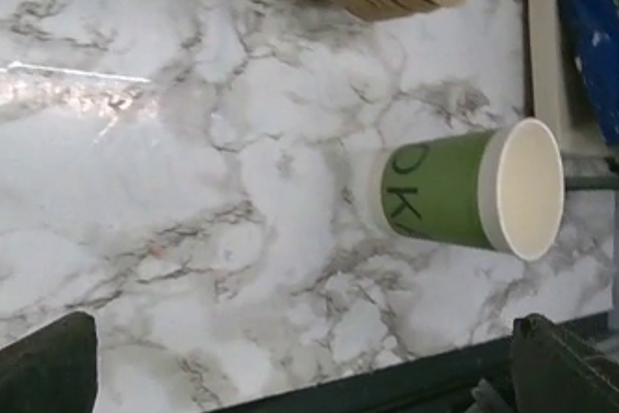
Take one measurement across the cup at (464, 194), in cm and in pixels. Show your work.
Real span ≈ 6.9 cm
Endpoints: (455, 242), (477, 133)
Span in the image = √((477 − 455)² + (242 − 133)²) = 111 px
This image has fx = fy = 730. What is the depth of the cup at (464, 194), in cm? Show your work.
Depth = focal length × real span ÷ span in the image = 730 × 6.9 ÷ 111 = 45.4 cm
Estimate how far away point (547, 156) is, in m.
0.47
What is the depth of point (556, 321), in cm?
74.7
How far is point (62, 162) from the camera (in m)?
0.34
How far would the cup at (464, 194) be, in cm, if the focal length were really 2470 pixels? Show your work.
Depth = focal length × real span ÷ span in the image = 2470 × 6.9 ÷ 111 = 153.5 cm
